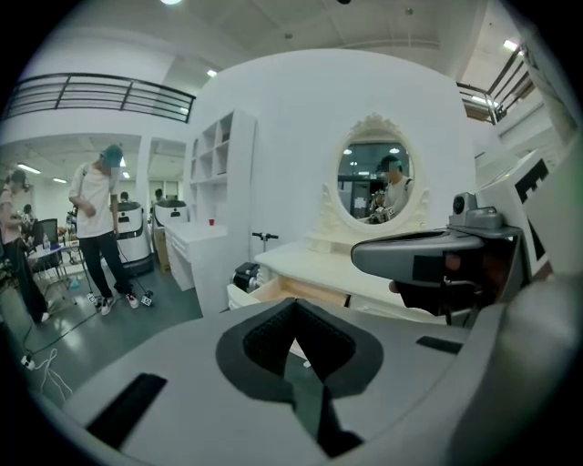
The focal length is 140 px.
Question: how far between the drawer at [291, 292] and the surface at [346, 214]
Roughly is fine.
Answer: 54 centimetres

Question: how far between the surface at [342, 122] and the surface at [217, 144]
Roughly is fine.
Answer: 113 centimetres

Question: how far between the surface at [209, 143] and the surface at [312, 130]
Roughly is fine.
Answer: 129 centimetres

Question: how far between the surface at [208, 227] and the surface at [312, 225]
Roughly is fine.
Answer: 114 centimetres

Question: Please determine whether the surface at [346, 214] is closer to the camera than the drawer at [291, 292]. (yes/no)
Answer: no

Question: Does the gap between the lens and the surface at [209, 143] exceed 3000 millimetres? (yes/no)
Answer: no

